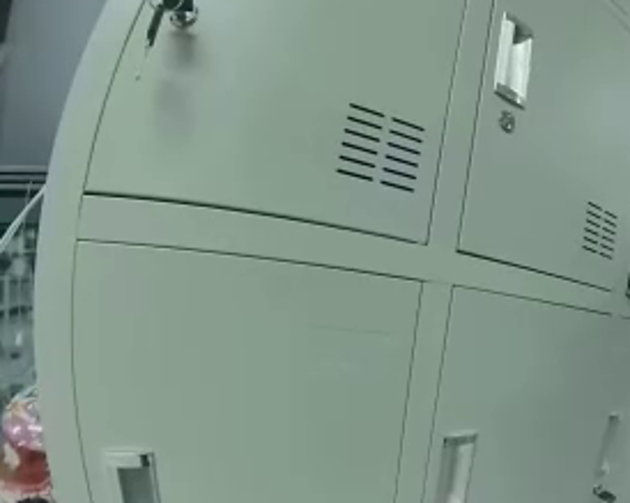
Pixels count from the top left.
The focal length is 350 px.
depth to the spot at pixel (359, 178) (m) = 0.318
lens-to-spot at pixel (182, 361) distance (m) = 0.283
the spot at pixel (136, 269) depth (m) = 0.283
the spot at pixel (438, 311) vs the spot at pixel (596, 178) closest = spot at pixel (438, 311)
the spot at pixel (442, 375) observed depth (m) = 0.321
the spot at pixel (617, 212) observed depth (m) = 0.382
